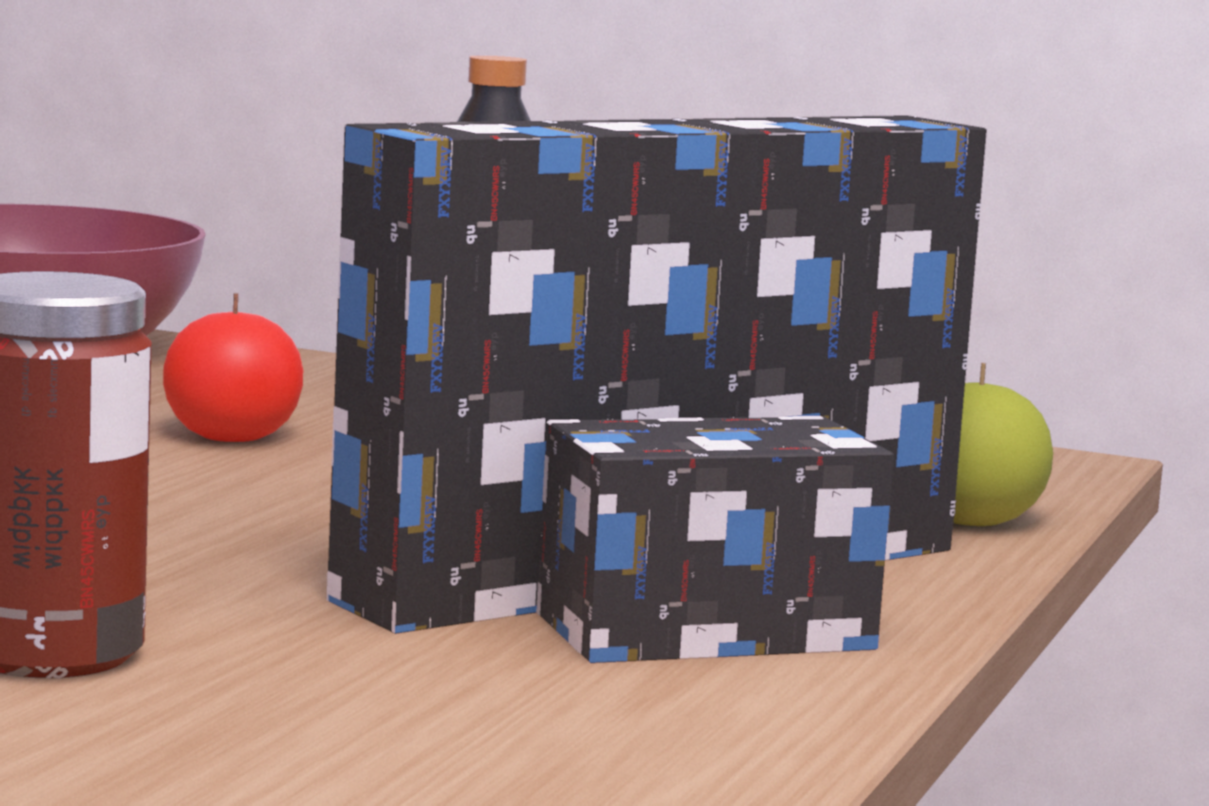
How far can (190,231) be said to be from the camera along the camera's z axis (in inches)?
60.90

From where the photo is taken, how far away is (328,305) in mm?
1942

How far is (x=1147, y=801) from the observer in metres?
1.783

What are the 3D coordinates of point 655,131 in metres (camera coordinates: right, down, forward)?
(0.020, -0.107, 1.057)

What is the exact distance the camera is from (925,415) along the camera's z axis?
1167 mm

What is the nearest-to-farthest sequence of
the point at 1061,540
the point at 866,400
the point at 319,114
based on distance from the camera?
the point at 866,400 < the point at 1061,540 < the point at 319,114

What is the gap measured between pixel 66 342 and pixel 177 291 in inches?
22.53

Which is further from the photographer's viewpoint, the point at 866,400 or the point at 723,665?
the point at 866,400

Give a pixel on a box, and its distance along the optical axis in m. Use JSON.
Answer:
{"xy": [629, 321], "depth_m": 1.058}

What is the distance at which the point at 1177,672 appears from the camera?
5.776 ft

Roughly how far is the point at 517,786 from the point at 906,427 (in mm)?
359

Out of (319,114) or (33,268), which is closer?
(33,268)

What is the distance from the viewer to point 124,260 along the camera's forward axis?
56.54 inches

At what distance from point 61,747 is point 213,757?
5.0cm

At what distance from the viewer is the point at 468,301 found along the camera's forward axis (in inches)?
39.73

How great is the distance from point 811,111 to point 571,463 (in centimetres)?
81.8

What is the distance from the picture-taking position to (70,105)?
199.1cm

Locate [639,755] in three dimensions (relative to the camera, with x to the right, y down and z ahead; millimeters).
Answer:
(12, 119, 898)
